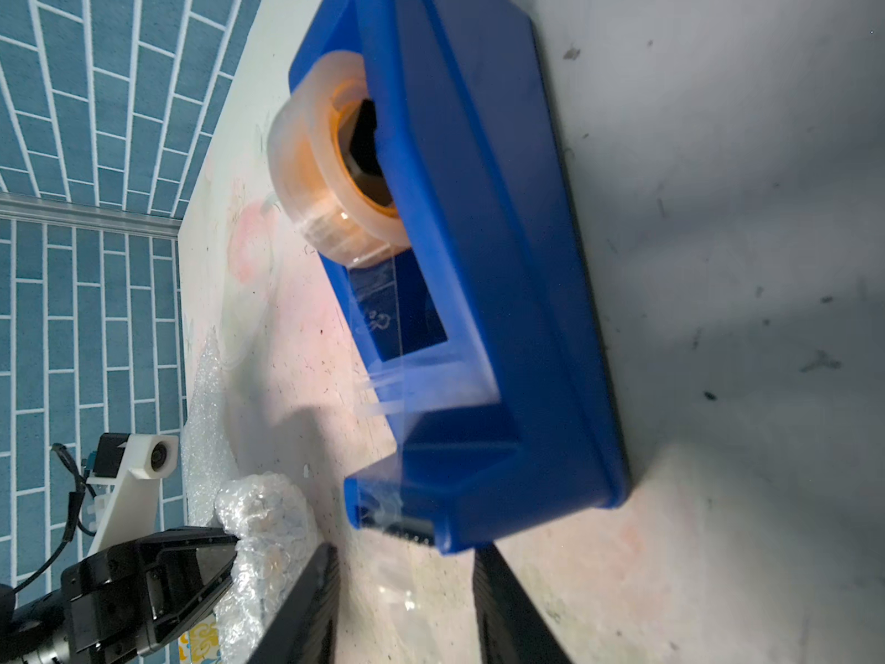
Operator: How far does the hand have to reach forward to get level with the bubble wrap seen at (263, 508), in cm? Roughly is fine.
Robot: 11 cm
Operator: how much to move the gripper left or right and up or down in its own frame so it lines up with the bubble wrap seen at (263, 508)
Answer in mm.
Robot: 84 mm left / 109 mm down
